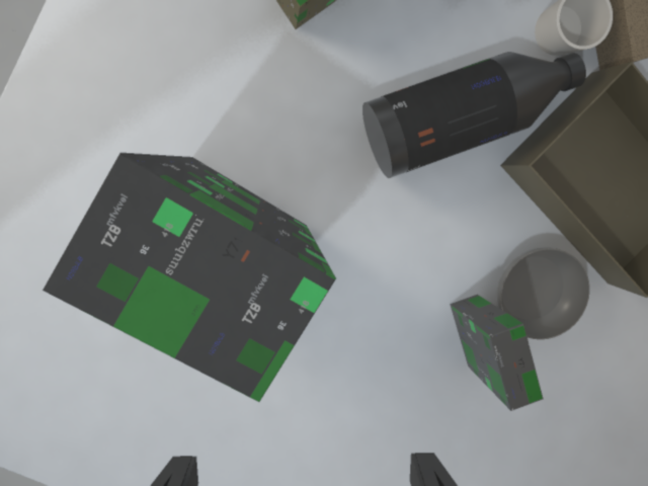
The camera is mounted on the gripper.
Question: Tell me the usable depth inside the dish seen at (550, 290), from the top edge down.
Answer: 1 inch

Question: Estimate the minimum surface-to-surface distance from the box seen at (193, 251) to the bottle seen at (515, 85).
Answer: 3 inches

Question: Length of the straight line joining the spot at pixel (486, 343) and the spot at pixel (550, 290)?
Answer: 5 inches

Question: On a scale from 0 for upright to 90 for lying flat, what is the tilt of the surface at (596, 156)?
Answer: 90 deg

